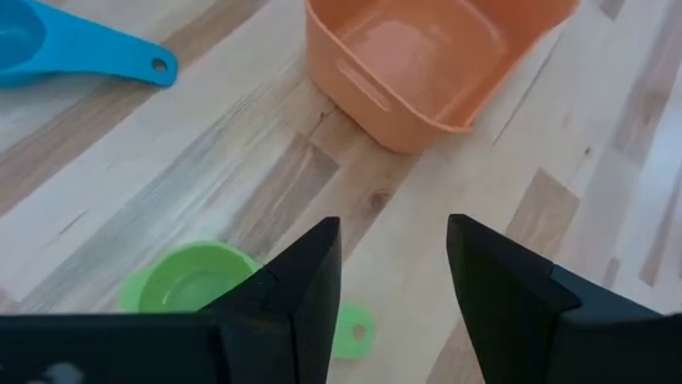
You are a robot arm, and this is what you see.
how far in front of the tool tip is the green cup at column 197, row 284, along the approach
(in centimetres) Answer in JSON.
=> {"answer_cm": 10.2}
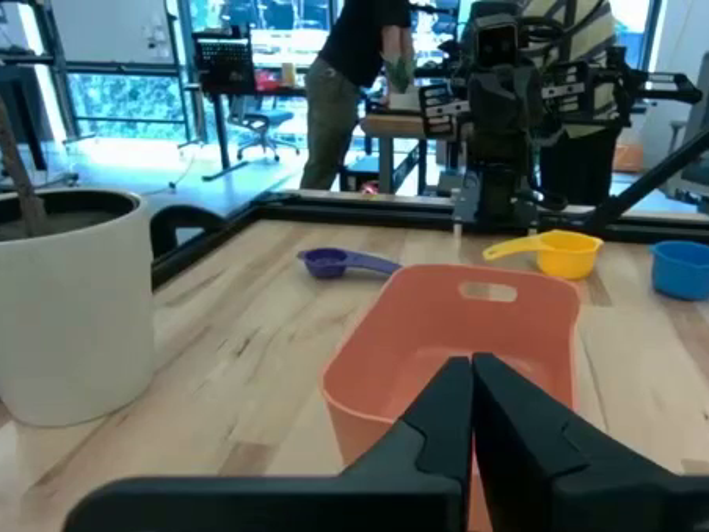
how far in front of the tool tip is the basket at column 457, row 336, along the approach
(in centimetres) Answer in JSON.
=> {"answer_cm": 30.7}
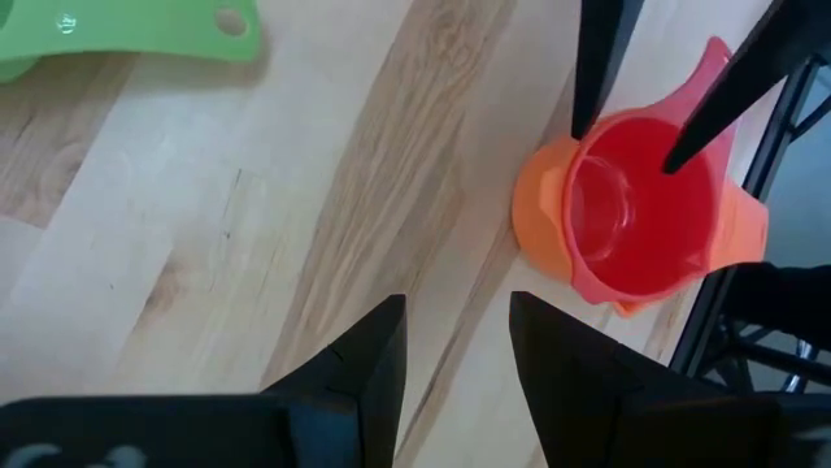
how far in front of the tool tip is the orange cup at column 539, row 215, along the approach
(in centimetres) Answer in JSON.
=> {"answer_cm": 8.1}
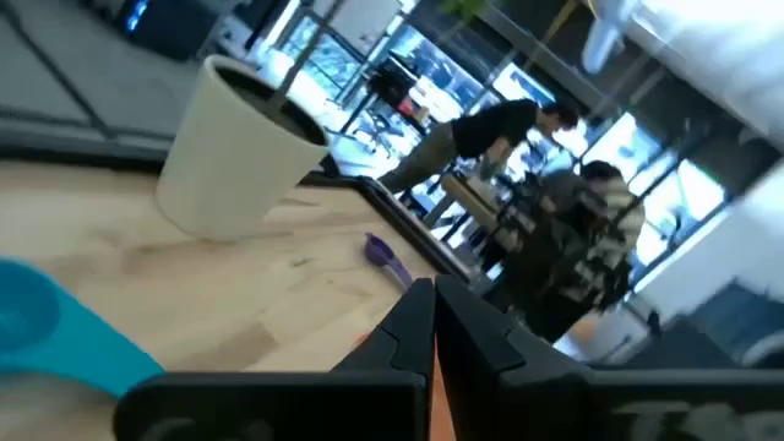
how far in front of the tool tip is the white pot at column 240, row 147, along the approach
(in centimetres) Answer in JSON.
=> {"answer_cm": 24.0}
